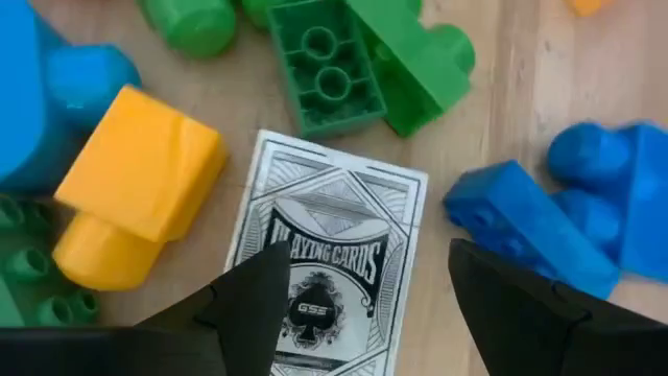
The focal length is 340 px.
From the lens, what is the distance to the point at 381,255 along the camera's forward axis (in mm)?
123

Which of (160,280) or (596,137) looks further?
(596,137)

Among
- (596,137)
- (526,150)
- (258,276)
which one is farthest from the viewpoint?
(526,150)

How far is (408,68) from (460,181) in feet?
0.183

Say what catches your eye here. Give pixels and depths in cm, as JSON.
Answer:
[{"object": "card pack", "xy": [329, 262], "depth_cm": 11.8}]

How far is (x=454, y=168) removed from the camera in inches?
5.87

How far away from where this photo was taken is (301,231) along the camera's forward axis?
4.58 inches

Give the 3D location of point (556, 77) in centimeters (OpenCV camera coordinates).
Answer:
(11.0, -5.7, 16.8)

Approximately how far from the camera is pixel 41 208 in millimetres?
108

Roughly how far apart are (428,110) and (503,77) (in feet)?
0.208

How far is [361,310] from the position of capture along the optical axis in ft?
0.396

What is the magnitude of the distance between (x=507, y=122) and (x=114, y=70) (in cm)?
15.8

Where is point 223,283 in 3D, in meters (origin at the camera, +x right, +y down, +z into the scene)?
(-0.025, 0.020, 0.075)

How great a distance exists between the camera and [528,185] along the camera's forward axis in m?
0.121

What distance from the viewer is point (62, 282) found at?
3.96 inches

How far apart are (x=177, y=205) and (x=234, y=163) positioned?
0.122 ft

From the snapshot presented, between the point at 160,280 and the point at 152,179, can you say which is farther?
the point at 160,280

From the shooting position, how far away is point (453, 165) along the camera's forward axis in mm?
149
